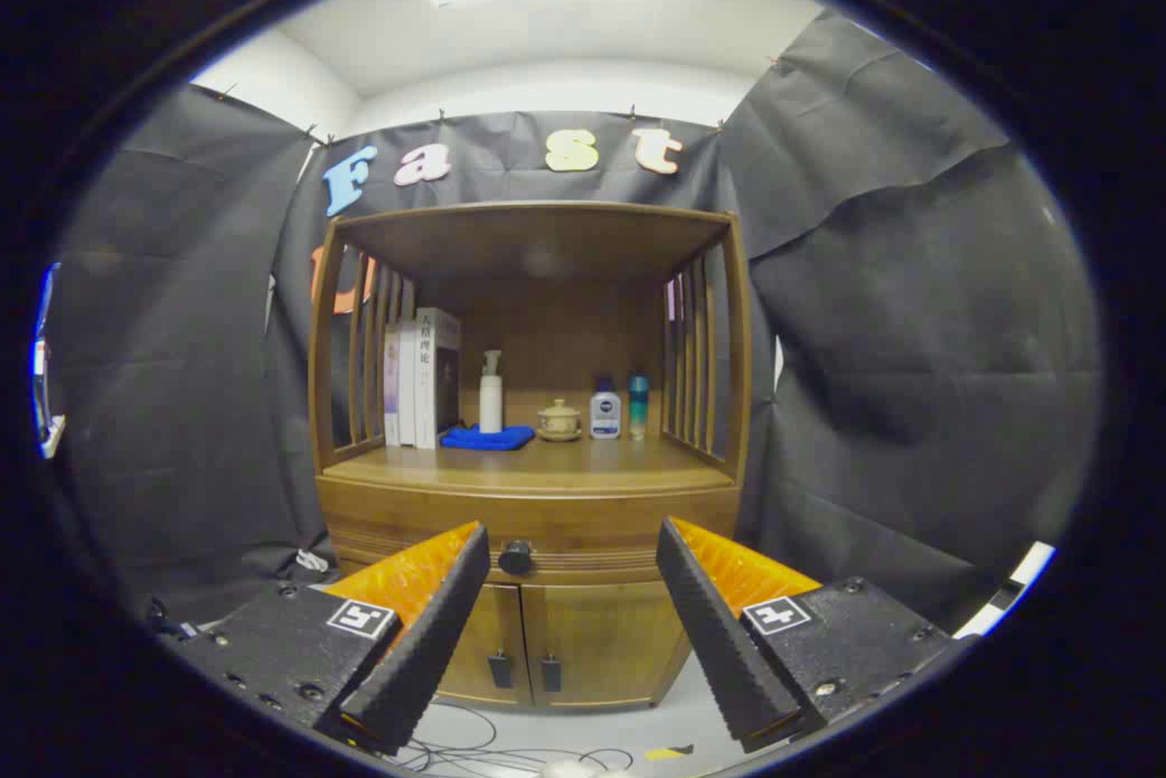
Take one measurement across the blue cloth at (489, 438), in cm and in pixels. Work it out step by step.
Actual span ~ 16.4 cm
Edges: (442, 438), (532, 438)
Span in pixels = 532 - 442 = 90 px
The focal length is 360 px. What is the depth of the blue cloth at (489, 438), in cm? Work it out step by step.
Depth = focal length * actual span / span in pixels = 360 * 16.4 / 90 = 65.6 cm
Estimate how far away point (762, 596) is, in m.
0.071
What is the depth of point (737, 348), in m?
0.408
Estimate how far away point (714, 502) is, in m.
0.390
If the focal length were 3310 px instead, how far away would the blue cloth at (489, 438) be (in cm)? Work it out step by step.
Depth = focal length * actual span / span in pixels = 3310 * 16.4 / 90 = 603.2 cm
